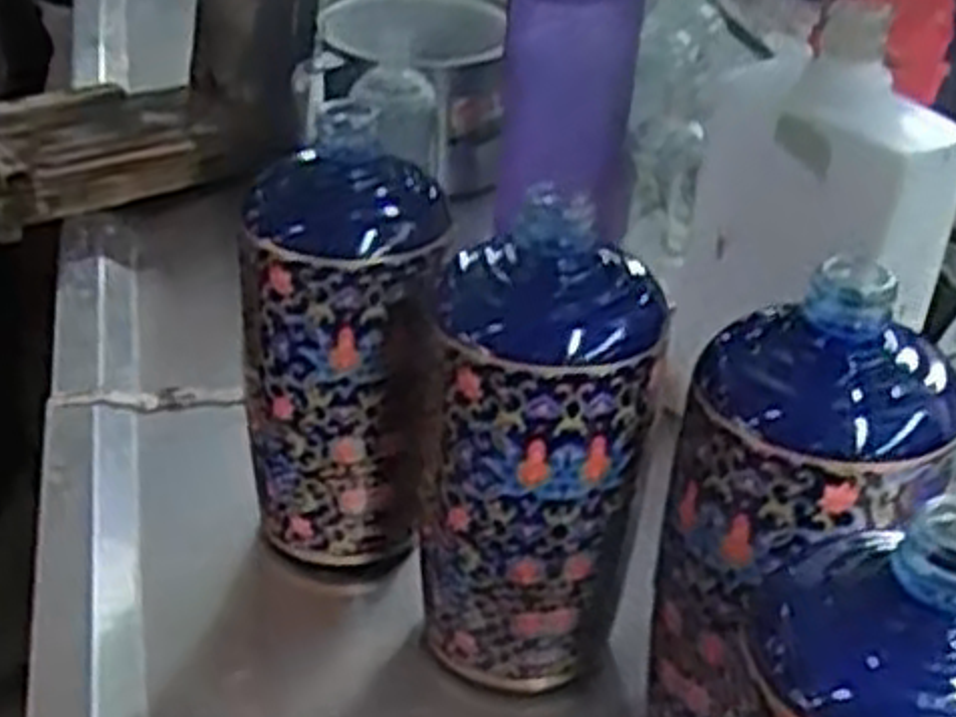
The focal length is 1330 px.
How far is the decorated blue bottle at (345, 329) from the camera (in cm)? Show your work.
Edge pixels: (343, 138), (343, 574)
Physical size ≈ 17.7 cm
Size in pixels = 574 - 138 = 436 px
Distance from the camera = focal length · physical size / size in pixels = 1330 · 17.7 / 436 = 54.0 cm
